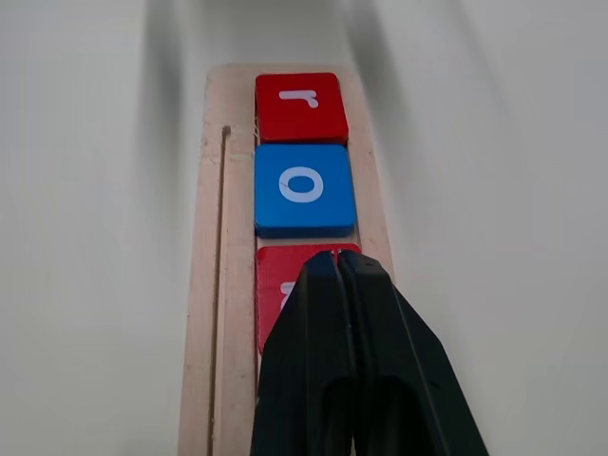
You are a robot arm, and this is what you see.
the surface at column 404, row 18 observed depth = 0.177 m.
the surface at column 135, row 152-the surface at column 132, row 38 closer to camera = The surface at column 135, row 152.
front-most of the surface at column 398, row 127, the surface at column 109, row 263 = The surface at column 109, row 263.
